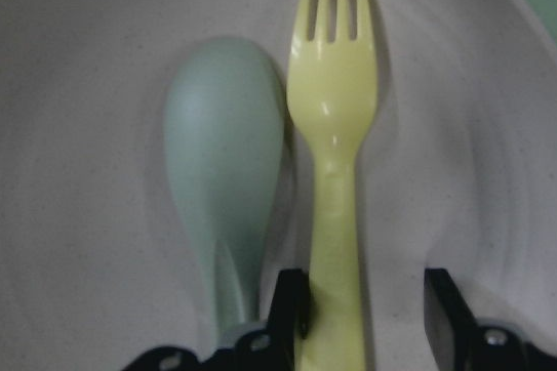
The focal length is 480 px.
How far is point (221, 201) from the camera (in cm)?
13.9
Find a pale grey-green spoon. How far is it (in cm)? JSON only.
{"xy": [223, 145], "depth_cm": 14.1}
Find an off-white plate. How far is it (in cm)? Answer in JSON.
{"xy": [510, 136], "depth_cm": 15.0}
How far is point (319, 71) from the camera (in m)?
0.144
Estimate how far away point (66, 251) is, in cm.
15.3
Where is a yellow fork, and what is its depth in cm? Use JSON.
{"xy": [333, 83], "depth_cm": 14.3}
